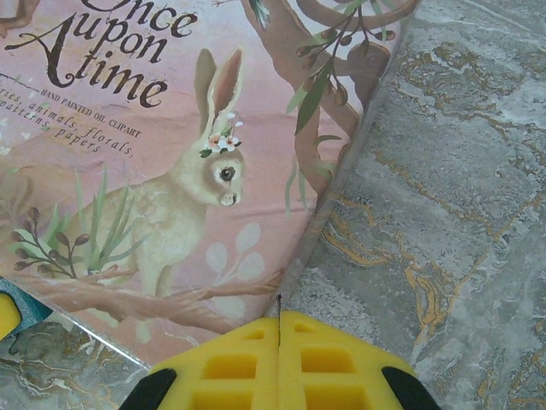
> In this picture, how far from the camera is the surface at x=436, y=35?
The camera is 19.8 centimetres from the surface at x=436, y=35.
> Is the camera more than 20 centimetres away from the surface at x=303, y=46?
no
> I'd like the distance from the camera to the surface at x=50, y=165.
The surface at x=50, y=165 sits about 11.3 centimetres away.
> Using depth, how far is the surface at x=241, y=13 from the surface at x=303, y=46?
They're about 2.7 centimetres apart.
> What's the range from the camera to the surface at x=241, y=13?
About 12.2 centimetres.
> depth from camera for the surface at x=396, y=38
It's about 11.8 centimetres away.
